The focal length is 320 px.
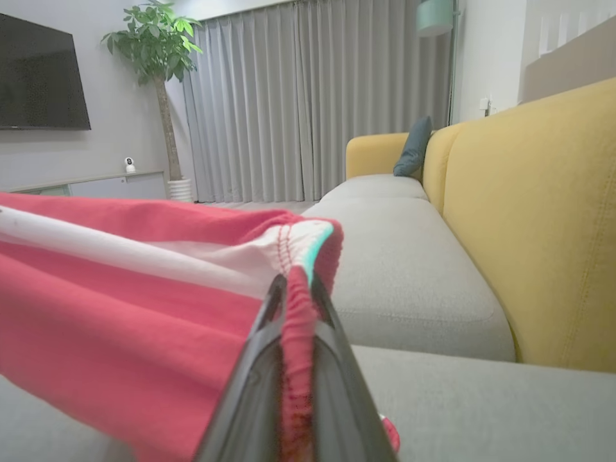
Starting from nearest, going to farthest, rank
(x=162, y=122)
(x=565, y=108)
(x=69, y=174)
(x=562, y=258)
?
(x=562, y=258) → (x=565, y=108) → (x=69, y=174) → (x=162, y=122)

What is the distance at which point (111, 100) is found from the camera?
113.81 inches

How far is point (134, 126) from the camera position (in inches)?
123.88

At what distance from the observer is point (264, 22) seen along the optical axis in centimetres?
355.1

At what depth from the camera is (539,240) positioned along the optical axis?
18.30 inches

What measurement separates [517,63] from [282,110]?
2.602 m

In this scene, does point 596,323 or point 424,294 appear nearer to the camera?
point 596,323

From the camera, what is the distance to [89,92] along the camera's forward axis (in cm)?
265.9

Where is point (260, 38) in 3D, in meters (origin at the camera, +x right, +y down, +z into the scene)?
(-0.527, -2.103, 3.593)

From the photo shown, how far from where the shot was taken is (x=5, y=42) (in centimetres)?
194.6

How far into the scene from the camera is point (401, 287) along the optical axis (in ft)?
1.822

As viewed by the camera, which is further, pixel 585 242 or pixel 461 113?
pixel 461 113

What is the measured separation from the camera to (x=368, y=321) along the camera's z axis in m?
0.509

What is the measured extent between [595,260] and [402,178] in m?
1.923

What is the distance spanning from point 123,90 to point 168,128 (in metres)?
0.527

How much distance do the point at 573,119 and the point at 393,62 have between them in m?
3.342

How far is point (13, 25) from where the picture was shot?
1988 mm

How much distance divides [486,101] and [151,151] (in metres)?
3.087

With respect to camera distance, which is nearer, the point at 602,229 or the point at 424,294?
the point at 602,229

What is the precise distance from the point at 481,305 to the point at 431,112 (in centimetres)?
327.1

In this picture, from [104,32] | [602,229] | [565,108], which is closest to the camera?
[602,229]

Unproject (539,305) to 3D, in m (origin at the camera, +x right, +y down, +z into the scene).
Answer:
(0.333, 0.107, 0.454)

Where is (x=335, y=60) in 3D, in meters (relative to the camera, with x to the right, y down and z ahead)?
(0.291, -1.792, 3.484)
